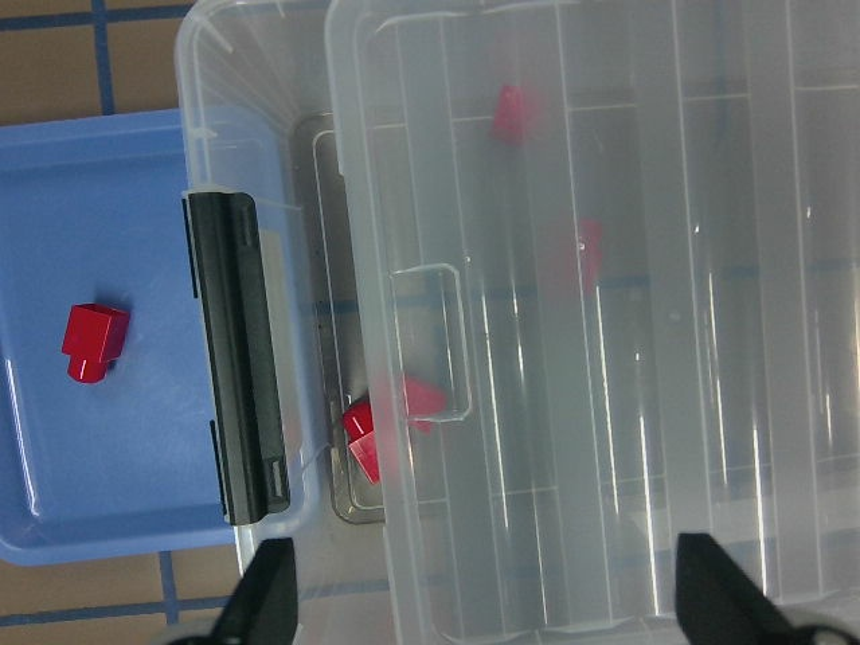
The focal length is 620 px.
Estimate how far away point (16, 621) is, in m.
0.504
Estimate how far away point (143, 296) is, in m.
0.482
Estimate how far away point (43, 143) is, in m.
0.450
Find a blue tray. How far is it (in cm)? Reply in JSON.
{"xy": [120, 499], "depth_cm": 49.6}
